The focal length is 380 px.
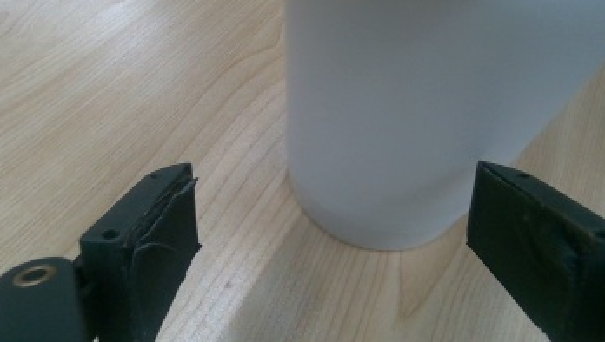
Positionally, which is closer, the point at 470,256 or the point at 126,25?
the point at 470,256

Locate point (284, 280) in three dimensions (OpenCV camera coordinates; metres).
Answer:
(-0.007, 0.044, 0.152)

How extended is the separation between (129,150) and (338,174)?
0.12 m

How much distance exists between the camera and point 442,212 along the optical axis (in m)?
0.13

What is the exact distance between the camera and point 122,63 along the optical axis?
20.7 cm

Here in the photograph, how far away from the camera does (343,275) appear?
0.504ft

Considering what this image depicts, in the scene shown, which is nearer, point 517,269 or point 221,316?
point 517,269

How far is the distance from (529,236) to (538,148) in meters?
0.14

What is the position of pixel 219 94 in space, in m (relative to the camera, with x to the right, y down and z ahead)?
(-0.044, -0.041, 0.198)

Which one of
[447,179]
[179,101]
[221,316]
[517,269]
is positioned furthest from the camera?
[179,101]

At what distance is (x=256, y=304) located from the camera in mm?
147

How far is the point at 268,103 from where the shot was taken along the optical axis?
0.643ft

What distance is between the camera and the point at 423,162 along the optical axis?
91 mm

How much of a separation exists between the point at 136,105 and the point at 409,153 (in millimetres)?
155

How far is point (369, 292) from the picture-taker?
0.494 feet

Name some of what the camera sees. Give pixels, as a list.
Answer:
- cup (435, 85)

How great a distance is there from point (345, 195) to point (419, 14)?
0.244 feet

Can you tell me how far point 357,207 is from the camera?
136 mm
